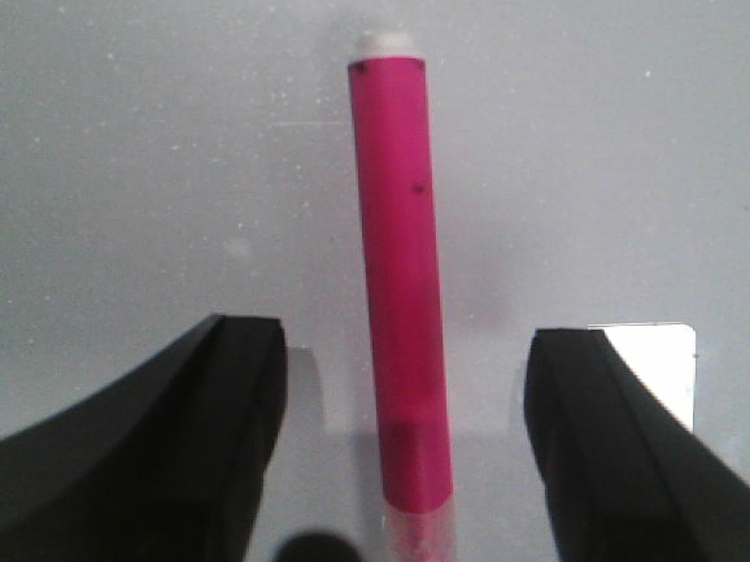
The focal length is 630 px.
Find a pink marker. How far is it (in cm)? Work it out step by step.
Location: (387, 74)
Opposite edges: (368, 300), (438, 295)
Apparent size = sqrt((438 - 368)^2 + (300 - 295)^2) = 70 px
True size ≈ 1.4 cm
Depth = focal length * true size / apparent size = 630 * 1.4 / 70 = 12.6 cm
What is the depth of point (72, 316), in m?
0.138
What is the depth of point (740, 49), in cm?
14.3
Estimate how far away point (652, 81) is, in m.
0.142
